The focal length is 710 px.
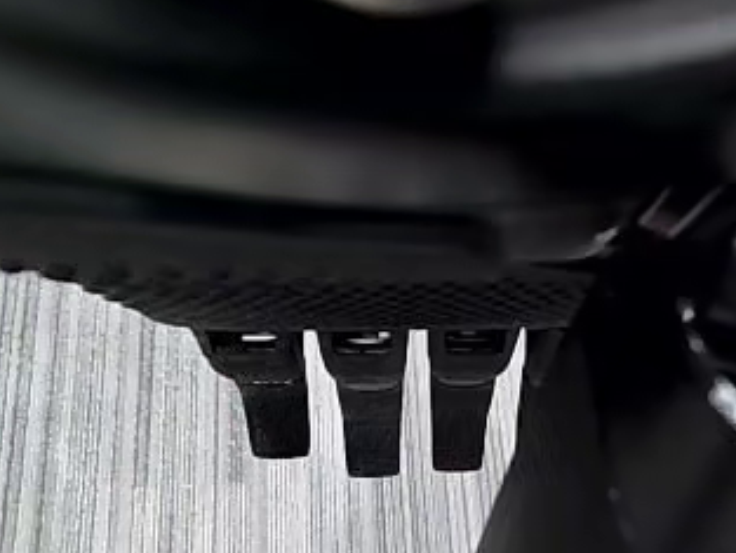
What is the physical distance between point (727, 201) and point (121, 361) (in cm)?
69.4

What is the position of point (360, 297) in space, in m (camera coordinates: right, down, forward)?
(-0.001, 0.003, 0.088)

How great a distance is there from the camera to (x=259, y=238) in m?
0.067

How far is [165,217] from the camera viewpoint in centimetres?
6.6

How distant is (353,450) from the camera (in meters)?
0.171

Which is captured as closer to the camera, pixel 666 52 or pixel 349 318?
pixel 666 52

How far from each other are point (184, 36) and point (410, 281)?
0.032 m

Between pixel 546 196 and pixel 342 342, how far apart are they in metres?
0.072

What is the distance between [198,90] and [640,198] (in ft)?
0.121

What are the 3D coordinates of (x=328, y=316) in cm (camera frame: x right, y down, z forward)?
(-0.5, 0.5, 9.4)

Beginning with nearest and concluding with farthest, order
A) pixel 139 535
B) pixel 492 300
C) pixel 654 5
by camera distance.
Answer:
pixel 654 5 < pixel 492 300 < pixel 139 535

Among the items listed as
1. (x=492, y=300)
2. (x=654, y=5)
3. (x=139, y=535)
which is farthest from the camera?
(x=139, y=535)

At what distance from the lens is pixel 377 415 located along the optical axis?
0.157 meters

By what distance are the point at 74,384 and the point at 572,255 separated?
2.265 ft

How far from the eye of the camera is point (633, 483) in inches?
2.64

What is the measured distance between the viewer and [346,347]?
0.129 m

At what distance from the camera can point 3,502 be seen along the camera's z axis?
0.645 m

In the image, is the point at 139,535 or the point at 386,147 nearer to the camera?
the point at 386,147

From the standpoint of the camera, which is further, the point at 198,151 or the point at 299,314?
the point at 299,314

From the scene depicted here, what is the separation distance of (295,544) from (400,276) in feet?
2.046

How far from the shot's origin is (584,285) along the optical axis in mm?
85

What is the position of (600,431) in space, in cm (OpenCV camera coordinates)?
(2.4, 1.6, 7.1)

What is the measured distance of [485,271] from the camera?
0.074m
